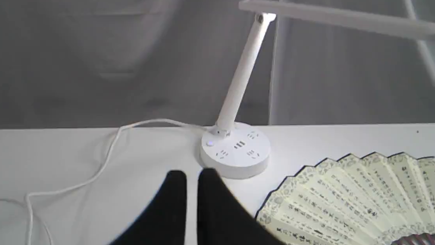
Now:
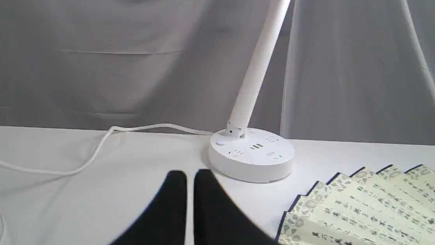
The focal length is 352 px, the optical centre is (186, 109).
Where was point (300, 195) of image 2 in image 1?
[271, 192]
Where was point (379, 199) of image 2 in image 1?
[333, 192]
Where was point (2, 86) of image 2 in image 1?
[5, 51]
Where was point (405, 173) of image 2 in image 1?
[361, 159]
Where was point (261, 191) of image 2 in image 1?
[241, 187]
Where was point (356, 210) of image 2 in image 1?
[313, 204]
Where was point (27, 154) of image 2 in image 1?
[52, 160]
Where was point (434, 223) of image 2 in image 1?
[371, 213]
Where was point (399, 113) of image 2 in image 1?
[383, 61]
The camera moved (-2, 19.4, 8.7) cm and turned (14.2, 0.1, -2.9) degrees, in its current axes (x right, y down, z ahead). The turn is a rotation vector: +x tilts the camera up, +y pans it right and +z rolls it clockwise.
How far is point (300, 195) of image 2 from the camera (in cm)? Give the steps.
Same point in image 1: (271, 192)
Lens distortion: small
Corrected for the turn = (271, 192) rotated by (-14.2, -0.1, 2.9) degrees = (272, 297)
Shift in y = 297 - 195 = 102 px
Pixels from centre = 297 - 109 = 188 px
Depth = (focal length · move down - pixels from centre · move ahead) / shift = (352 · 19.4 - 188 · 8.7) / 102 = (6828.8 - 1635.6) / 102 = 5193.2 / 102 = 50.9 cm
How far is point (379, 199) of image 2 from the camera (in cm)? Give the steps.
Same point in image 1: (333, 192)
Lens distortion: small
Corrected for the turn = (333, 192) rotated by (-14.2, -0.1, 2.9) degrees = (340, 300)
Shift in y = 300 - 199 = 101 px
Pixels from centre = 300 - 109 = 191 px
Depth = (focal length · move down - pixels from centre · move ahead) / shift = (352 · 19.4 - 191 · 8.7) / 101 = (6828.8 - 1661.7) / 101 = 5167.1 / 101 = 51.2 cm
